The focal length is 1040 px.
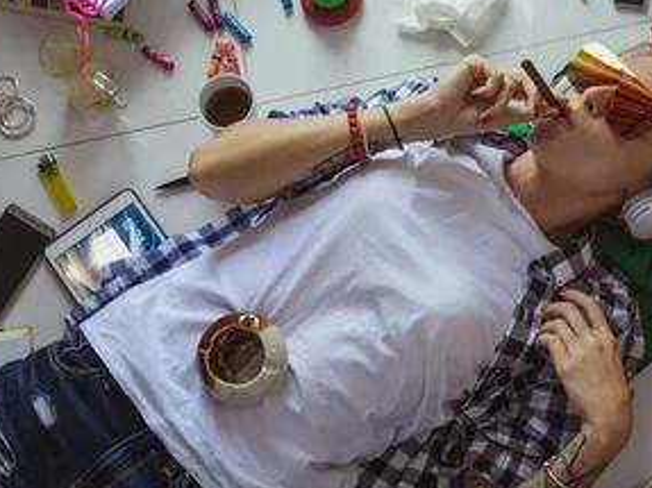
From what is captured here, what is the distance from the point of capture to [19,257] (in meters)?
2.29

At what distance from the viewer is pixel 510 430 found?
6.39 ft

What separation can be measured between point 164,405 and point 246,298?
24 centimetres

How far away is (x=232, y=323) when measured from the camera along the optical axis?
1.83 metres

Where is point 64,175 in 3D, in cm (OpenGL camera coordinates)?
(-58, 15, -234)

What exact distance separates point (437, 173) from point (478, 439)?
1.67 ft

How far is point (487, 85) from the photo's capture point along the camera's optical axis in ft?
6.12

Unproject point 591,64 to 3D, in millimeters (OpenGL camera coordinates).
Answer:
(438, 295, -1739)

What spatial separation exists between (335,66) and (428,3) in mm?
252

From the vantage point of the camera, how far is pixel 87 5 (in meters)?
2.31

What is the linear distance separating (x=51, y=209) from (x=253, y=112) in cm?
50

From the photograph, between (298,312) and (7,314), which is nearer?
(298,312)

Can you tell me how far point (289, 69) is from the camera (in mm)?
2405

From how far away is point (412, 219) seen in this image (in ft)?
6.20

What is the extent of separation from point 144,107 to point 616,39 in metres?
1.10

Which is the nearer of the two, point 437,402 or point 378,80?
point 437,402

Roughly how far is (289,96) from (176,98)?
0.85ft

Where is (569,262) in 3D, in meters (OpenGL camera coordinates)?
(0.45, -0.03, -1.94)

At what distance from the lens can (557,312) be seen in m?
1.90

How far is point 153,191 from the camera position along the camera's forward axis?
2337 mm

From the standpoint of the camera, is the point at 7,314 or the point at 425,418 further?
the point at 7,314
